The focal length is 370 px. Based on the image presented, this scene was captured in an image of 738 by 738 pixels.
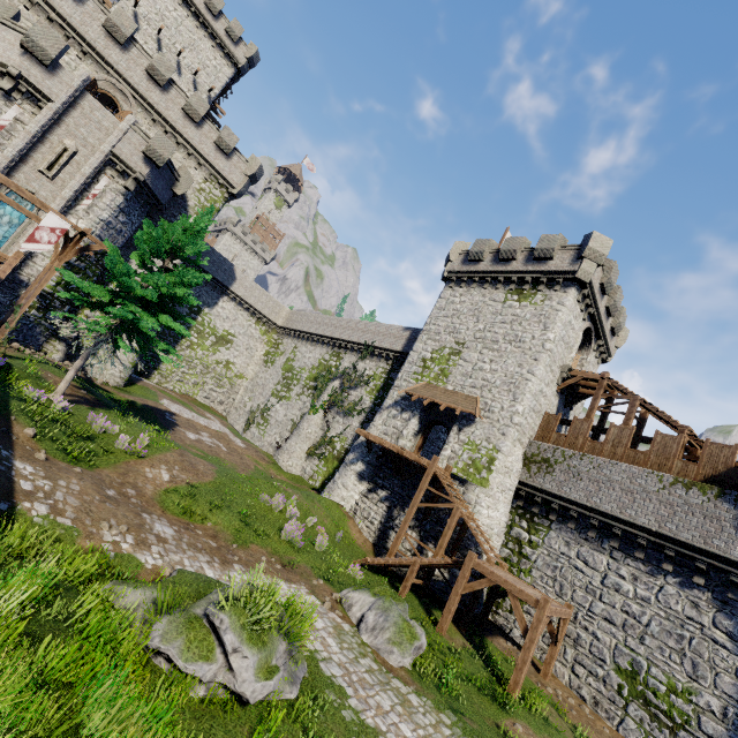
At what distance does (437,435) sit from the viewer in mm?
29906

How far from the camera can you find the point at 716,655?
42.5 ft

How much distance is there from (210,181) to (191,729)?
118 feet

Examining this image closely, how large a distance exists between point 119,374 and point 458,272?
27.6m

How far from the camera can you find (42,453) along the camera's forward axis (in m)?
10.6

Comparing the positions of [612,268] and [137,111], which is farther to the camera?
[137,111]

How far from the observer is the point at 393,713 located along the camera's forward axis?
868cm

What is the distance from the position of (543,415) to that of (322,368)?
2252 centimetres

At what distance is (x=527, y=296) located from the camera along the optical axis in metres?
24.5

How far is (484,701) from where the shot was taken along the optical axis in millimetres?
11383

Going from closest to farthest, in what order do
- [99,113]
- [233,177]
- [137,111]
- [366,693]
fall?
[366,693] → [99,113] → [137,111] → [233,177]

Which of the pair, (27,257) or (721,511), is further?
(27,257)

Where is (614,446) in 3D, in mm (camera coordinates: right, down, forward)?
(12731, 4044, 19172)

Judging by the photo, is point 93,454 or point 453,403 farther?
point 453,403

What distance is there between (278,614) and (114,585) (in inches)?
136

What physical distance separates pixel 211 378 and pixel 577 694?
40.9 metres

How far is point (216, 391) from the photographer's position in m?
43.8

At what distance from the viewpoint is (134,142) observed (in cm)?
2500

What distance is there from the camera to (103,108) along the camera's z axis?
2392 centimetres

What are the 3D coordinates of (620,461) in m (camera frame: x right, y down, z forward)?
(12.64, 4.66, 18.52)

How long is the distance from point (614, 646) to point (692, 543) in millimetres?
5241

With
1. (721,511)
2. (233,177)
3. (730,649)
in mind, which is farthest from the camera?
(233,177)

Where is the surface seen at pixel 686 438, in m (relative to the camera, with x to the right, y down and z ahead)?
(15.20, 3.34, 17.66)
